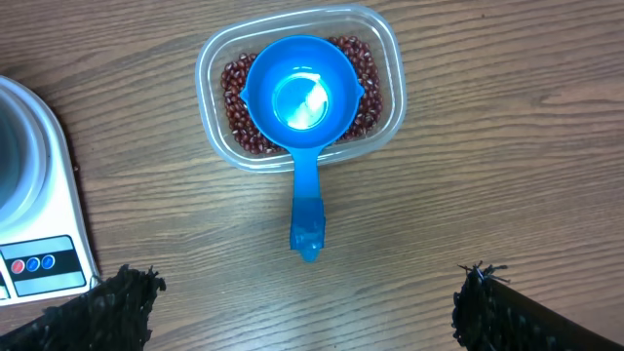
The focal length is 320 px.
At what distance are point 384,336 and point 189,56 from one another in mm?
351

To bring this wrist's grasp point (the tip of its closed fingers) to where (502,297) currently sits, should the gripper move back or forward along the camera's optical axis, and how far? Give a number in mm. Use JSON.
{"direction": "back", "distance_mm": 19}

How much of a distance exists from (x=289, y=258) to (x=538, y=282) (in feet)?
0.885

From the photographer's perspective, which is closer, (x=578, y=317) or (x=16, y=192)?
(x=16, y=192)

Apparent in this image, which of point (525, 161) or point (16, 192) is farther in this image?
point (525, 161)

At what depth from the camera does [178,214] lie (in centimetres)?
31.8

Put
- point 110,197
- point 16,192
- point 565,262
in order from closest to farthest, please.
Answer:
point 16,192
point 110,197
point 565,262

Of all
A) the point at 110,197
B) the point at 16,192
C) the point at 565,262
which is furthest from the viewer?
the point at 565,262

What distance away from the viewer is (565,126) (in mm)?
324

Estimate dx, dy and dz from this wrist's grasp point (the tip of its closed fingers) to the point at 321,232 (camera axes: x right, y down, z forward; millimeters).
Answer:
(9, 9, 145)

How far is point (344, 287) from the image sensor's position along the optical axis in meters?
0.330

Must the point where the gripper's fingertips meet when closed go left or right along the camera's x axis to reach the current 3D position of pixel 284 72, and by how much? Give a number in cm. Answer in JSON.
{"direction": "left", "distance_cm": 2.1}

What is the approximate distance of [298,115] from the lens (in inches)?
10.87

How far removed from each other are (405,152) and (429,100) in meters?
0.057

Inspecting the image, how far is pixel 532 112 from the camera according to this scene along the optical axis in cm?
32.2

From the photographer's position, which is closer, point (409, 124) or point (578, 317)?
point (409, 124)

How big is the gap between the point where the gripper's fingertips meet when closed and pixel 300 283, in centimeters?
24.6

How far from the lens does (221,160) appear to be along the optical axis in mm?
315

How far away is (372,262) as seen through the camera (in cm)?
32.9

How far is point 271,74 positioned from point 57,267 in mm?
275

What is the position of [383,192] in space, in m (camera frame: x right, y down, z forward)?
(0.076, 0.019, 0.323)

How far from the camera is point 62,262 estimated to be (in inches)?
11.82

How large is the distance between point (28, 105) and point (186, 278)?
0.215m

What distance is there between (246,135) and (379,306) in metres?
0.225

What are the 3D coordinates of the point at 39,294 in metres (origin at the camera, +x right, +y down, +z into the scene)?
(-0.263, 0.118, 0.306)

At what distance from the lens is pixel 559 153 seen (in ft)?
1.070

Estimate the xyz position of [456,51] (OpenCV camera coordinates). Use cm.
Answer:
(14.7, -12.3, 31.4)
